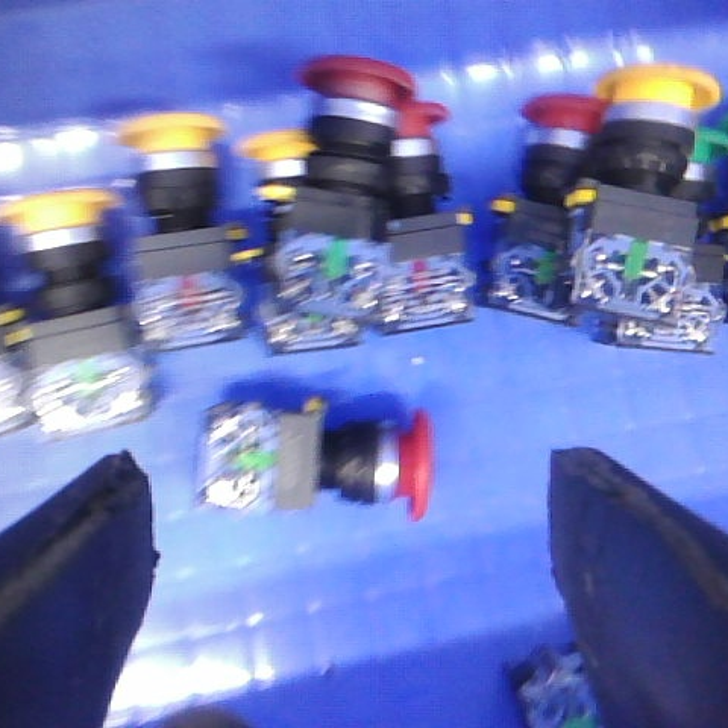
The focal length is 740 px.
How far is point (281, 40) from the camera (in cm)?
28.1
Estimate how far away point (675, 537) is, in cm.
8.1
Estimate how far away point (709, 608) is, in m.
0.072
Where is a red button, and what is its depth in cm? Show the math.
Position in the image: (337, 76)
Edge pixels: (301, 70), (414, 88)
Apparent size = sqrt((414 - 301)^2 + (88 - 70)^2) = 114 px
Physical size: about 3.4 cm
Distance = focal length * physical size / apparent size = 740 * 3.4 / 114 = 22.1 cm
